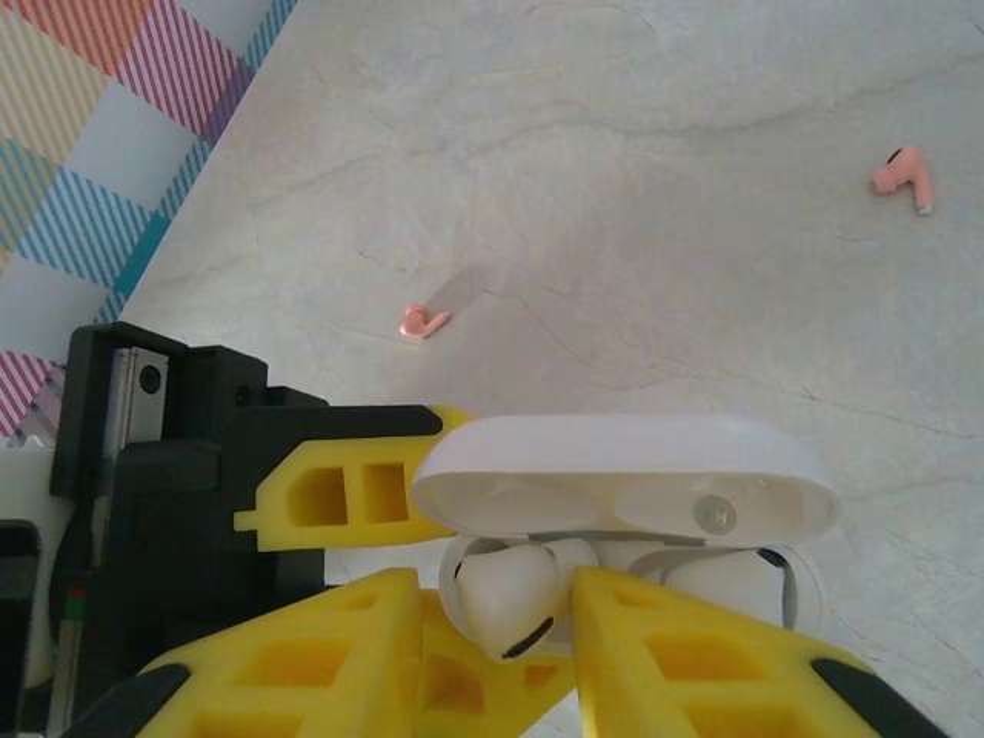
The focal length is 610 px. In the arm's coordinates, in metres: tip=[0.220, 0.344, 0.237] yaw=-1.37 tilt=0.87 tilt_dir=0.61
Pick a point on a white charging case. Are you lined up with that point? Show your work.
White charging case: pixel (709, 483)
Where the gripper would land if lowered straight down: (494, 598)
Offset right in the image ~ 0.034 m
Offset up in the image ~ 0.015 m
Image right, in the arm's axes = (cos(yaw), sin(yaw)) = (cos(-1.37), sin(-1.37)) = (0.199, -0.980)
Image up, in the arm's axes = (-sin(yaw), cos(yaw)) = (0.980, 0.199)
Move = offset right * image right + offset up * image up = 0.034 * (0.199, -0.980) + 0.015 * (0.980, 0.199) = (0.021, -0.030) m
New position = tip + move = (0.220, 0.344) + (0.021, -0.030) = (0.241, 0.314) m
Length of the move = sqrt(0.021**2 + (-0.030)**2) = 0.037 m
Lined up (within 0.02 m)? 0.037 >= 0.02, so no
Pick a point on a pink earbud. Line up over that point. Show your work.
Pink earbud: pixel (415, 326)
Where the gripper would land if lowered straight down: (494, 598)
Offset right in the image ~ -0.152 m
Offset up in the image ~ 0.150 m
Image right, in the arm's axes = (cos(yaw), sin(yaw)) = (cos(-1.37), sin(-1.37)) = (0.199, -0.980)
Image up, in the arm's axes = (-sin(yaw), cos(yaw)) = (0.980, 0.199)
Move = offset right * image right + offset up * image up = -0.152 * (0.199, -0.980) + 0.150 * (0.980, 0.199) = (0.117, 0.179) m
New position = tip + move = (0.220, 0.344) + (0.117, 0.179) = (0.337, 0.523) m
Length of the move = sqrt(0.117**2 + 0.179**2) = 0.214 m
Lined up already (within 0.02 m)? 0.214 >= 0.02, so no
